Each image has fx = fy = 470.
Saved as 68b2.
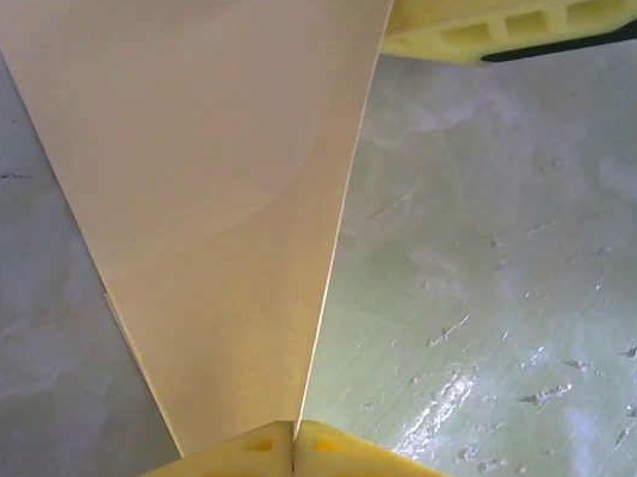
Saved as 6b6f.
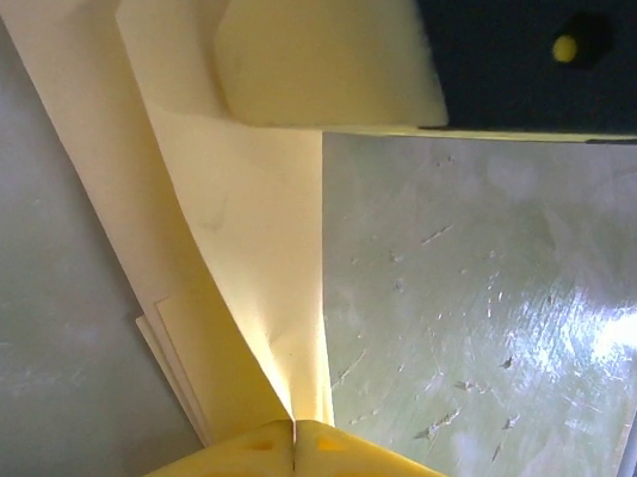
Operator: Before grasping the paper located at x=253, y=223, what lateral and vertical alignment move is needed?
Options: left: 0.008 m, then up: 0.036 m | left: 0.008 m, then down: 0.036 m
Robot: left: 0.008 m, then up: 0.036 m
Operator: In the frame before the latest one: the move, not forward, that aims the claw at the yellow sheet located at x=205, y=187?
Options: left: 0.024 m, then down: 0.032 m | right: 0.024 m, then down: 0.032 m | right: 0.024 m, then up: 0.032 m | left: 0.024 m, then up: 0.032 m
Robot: left: 0.024 m, then up: 0.032 m
